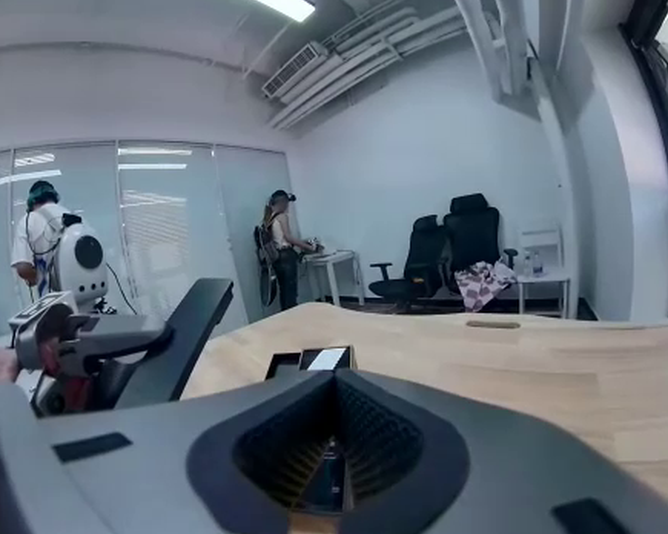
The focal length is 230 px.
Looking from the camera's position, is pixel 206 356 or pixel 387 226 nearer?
pixel 206 356

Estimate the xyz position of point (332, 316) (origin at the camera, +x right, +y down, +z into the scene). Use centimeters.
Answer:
(-0.5, 15.3, 70.4)

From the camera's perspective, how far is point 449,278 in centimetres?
199.1

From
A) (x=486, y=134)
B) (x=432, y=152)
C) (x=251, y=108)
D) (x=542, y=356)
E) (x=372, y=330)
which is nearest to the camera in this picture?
(x=542, y=356)

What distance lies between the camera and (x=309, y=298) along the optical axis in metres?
3.467

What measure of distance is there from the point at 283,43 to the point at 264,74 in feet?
1.919

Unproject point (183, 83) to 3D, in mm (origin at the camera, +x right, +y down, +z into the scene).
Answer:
(-1881, -2251, 2107)

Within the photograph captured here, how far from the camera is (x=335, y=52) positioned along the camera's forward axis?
194.9 cm

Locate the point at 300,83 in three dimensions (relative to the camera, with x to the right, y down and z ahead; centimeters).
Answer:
(-40.7, -215.8, 228.1)

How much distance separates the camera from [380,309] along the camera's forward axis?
9.031 ft

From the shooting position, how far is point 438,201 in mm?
2195

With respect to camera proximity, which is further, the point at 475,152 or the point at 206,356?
the point at 475,152

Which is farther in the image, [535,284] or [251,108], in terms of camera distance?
[251,108]

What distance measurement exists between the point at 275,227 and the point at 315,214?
3.160 feet

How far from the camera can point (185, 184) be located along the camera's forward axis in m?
2.309

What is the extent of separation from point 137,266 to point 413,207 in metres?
2.985

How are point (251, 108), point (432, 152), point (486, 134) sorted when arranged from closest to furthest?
point (486, 134) → point (432, 152) → point (251, 108)

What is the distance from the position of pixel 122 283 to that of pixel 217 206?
4.463 ft

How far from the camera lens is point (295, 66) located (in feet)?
6.636

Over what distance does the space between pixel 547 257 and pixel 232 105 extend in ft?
13.081

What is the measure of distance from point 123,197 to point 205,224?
0.942m

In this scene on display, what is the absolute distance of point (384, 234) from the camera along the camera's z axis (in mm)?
2671

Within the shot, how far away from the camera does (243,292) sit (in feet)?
9.271
